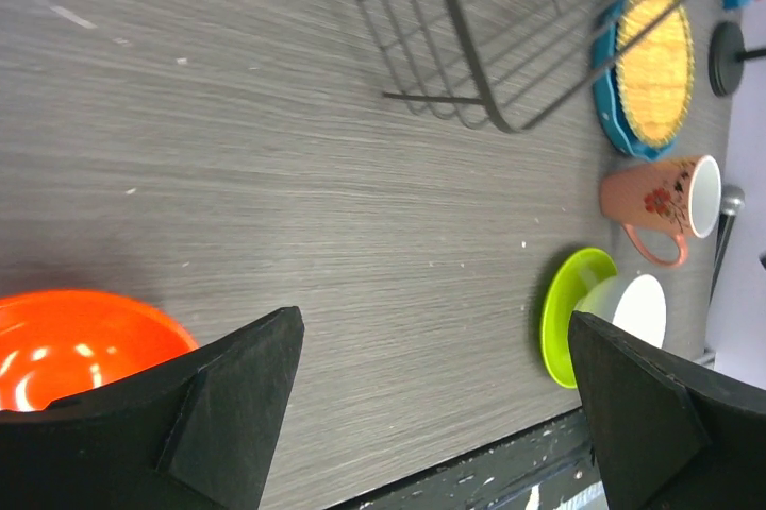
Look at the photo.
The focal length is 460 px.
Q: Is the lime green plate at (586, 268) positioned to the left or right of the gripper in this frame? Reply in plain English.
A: The side of the gripper that the lime green plate at (586, 268) is on is the right.
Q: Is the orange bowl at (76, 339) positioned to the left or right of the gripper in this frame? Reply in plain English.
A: The side of the gripper that the orange bowl at (76, 339) is on is the left.
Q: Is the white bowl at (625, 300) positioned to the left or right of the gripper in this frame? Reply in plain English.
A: The side of the gripper that the white bowl at (625, 300) is on is the right.
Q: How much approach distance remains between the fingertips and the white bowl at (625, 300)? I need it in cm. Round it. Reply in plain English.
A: The gripper's remaining advance to be level with the white bowl at (625, 300) is 17 cm.
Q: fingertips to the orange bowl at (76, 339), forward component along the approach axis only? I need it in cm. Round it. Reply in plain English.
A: The forward distance from the fingertips along the gripper's axis to the orange bowl at (76, 339) is 2 cm.
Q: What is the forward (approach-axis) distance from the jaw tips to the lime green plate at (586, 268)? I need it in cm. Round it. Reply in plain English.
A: The remaining forward travel before the fingers are even with the lime green plate at (586, 268) is 23 cm.
